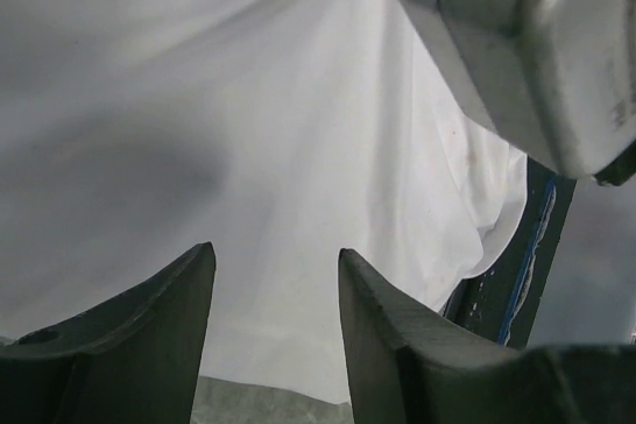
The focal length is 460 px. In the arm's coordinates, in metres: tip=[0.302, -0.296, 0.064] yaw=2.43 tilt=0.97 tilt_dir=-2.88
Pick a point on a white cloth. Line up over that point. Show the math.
White cloth: at (241, 94)
Going straight down, the gripper lands at: (202, 232)
Error right in the picture ≈ 0.018 m
Error up in the picture ≈ 0.057 m
Picture right, in the arm's axes = (cos(yaw), sin(yaw)) = (cos(2.43), sin(2.43)) = (-0.757, 0.653)
Picture up, in the arm's axes = (-sin(yaw), cos(yaw)) = (-0.653, -0.757)
Move = error right × picture right + error up × picture up = 0.018 × (-0.757, 0.653) + 0.057 × (-0.653, -0.757) = (-0.051, -0.031) m
Goal = tip + move = (0.302, -0.296) + (-0.051, -0.031) = (0.251, -0.327) m
Length of the move = √((-0.051)² + (-0.031)²) = 0.060 m
Lined up to begin with (within 0.02 m)? 0.060 ≥ 0.02, so no
